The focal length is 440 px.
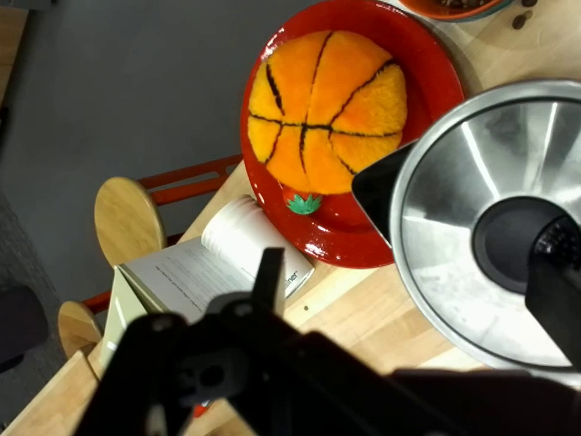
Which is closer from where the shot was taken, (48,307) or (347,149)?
(347,149)

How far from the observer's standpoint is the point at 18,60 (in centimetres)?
315.2

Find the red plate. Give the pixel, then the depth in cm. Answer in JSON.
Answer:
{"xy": [357, 245], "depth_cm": 45.9}

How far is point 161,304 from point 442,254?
1.131ft

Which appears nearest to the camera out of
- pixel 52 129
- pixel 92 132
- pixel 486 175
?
pixel 486 175

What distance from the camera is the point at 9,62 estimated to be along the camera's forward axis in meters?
3.125

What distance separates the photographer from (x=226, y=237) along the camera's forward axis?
1.622ft

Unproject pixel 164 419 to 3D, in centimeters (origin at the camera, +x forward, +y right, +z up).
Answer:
(8.4, -2.3, -3.7)

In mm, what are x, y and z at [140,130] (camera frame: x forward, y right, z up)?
(2413, -783, 461)

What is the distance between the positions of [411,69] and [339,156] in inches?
4.18

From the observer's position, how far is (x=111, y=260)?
4.911 ft

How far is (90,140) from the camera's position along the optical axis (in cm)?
276.1

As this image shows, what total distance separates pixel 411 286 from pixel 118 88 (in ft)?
8.450

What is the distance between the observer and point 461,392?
8.9cm

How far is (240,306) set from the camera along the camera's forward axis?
0.119m

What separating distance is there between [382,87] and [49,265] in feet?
12.211

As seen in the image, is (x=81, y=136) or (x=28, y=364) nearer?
(x=81, y=136)

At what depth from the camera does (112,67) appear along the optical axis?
97.17 inches

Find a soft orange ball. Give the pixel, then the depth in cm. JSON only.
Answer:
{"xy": [327, 115], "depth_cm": 34.7}
